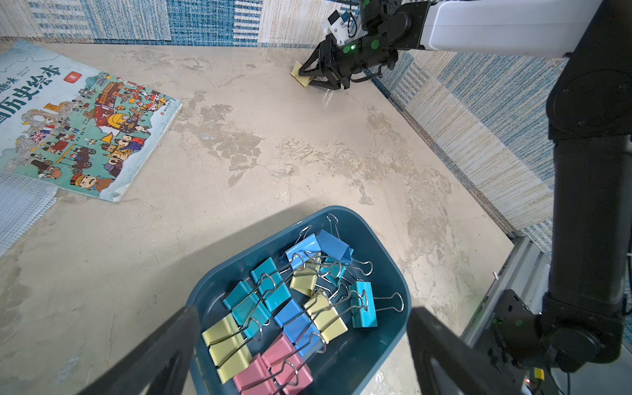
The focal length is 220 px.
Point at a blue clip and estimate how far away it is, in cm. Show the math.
Position in the image: (275, 299)
Edges: (259, 290), (281, 278)
Size in the image = √((281 - 259)² + (290 - 278)²) = 25 px
Real size ≈ 2.9 cm
Depth = focal length · real size / size in the image = 220 · 2.9 / 25 = 25.5 cm
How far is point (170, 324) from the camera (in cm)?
7.8
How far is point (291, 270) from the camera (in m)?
0.298
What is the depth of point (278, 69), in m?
0.533
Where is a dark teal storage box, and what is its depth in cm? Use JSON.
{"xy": [343, 369], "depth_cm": 24.6}
